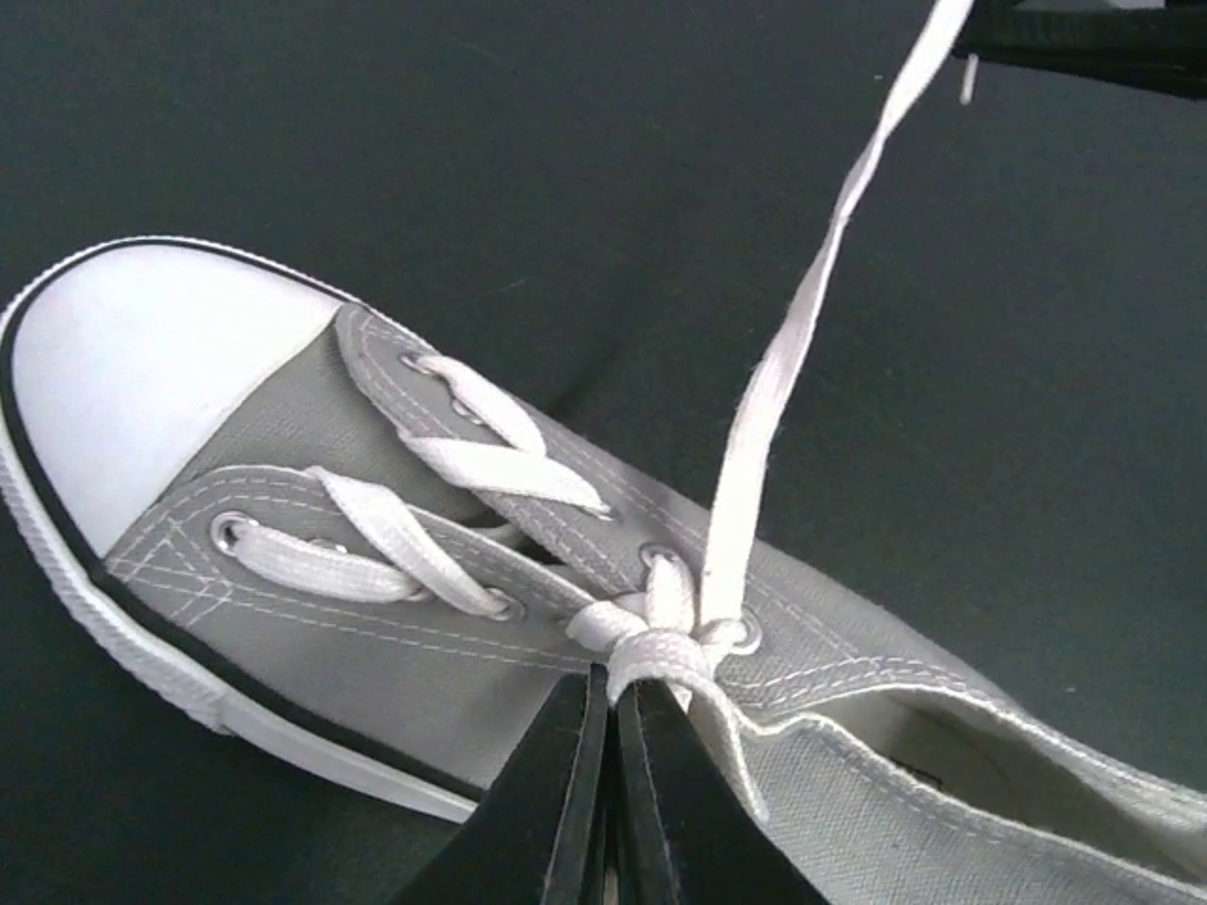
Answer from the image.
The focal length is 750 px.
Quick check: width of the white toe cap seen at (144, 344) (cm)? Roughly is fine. 5
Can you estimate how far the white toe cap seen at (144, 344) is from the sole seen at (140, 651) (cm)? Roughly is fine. 6
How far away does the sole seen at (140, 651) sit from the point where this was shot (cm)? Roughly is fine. 14
